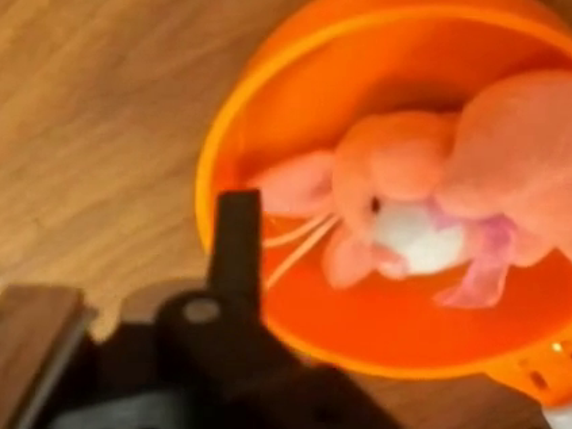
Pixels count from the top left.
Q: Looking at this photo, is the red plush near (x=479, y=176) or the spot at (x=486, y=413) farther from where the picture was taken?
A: The spot at (x=486, y=413)
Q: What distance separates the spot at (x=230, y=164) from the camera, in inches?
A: 8.1 inches
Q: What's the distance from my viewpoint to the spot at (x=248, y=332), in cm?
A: 11.7 centimetres
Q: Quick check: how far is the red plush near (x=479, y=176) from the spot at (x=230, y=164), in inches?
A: 2.2 inches
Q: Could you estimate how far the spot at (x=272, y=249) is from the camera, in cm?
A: 21.9 centimetres
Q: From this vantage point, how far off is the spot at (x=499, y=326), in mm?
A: 208 millimetres
